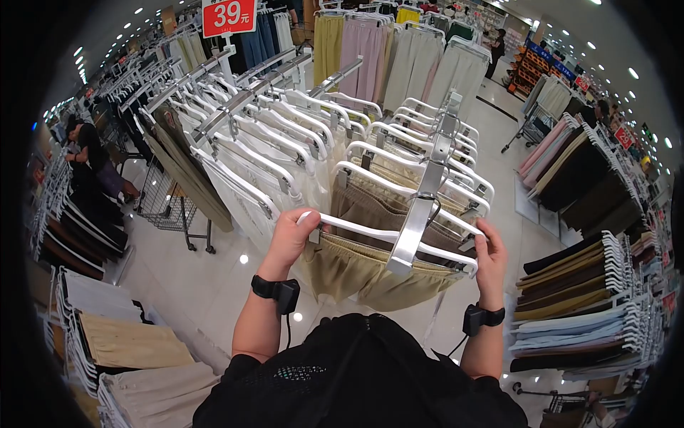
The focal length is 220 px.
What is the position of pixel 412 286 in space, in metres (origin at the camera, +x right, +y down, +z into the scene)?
(0.147, 0.176, 0.544)

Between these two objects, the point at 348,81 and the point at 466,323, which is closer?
the point at 466,323

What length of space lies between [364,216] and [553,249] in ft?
8.500

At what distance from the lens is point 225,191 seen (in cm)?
53.1

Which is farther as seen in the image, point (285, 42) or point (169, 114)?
point (285, 42)

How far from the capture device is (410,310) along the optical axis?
1581 mm

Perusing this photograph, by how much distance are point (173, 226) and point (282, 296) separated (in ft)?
4.211

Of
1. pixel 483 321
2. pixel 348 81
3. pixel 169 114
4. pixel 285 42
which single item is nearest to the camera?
pixel 483 321

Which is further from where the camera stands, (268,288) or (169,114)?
(169,114)

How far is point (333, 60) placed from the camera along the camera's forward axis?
68.63 inches

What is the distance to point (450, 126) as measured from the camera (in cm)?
34.7

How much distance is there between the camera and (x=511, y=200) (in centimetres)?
199.3

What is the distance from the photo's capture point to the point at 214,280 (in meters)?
1.481

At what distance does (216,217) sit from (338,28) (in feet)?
6.106

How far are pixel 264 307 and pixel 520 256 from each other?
2.241 m

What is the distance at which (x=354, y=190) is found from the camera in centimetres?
47.7

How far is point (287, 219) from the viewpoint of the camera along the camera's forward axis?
14.46 inches

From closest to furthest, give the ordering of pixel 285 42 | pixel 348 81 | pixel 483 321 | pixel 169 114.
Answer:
pixel 483 321 → pixel 169 114 → pixel 348 81 → pixel 285 42

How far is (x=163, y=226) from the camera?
1043mm

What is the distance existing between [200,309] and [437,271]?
5.836 ft

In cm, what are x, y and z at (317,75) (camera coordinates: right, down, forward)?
(-41.5, -153.7, 195.3)

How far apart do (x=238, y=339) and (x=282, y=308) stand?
0.413 ft

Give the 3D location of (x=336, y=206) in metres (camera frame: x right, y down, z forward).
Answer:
(-0.051, -0.033, 0.551)
